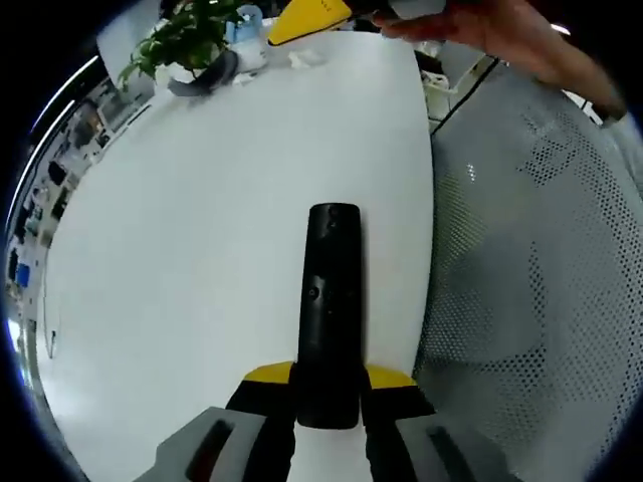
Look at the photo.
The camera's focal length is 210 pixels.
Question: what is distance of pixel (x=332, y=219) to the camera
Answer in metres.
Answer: 0.119 m

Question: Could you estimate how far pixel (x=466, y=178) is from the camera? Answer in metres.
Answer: 0.157 m

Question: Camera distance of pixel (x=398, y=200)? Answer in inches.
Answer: 6.6 in

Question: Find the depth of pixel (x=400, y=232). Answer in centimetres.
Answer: 15.6 cm

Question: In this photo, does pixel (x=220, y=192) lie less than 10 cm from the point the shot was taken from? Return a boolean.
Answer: false

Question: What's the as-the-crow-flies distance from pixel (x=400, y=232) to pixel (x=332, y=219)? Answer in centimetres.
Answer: 6.5 cm

